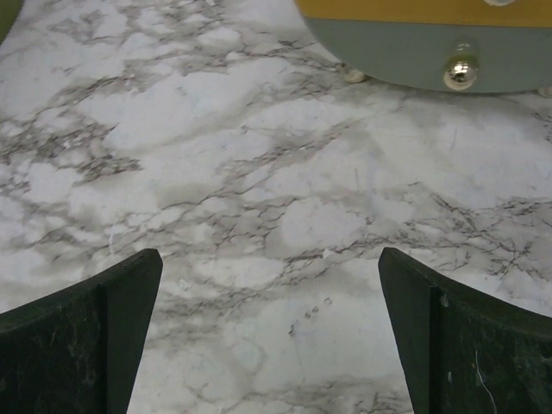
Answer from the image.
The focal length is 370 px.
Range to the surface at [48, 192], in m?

I'd say 0.367 metres.

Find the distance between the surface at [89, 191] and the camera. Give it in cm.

The camera is 35.8 centimetres from the surface at [89, 191].

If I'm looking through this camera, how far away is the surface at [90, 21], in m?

Approximately 0.411 metres.

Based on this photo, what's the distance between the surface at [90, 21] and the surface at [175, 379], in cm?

roughly 37.9 centimetres

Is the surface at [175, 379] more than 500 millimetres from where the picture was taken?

no

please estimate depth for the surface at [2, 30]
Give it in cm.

Close to 42.2 centimetres.

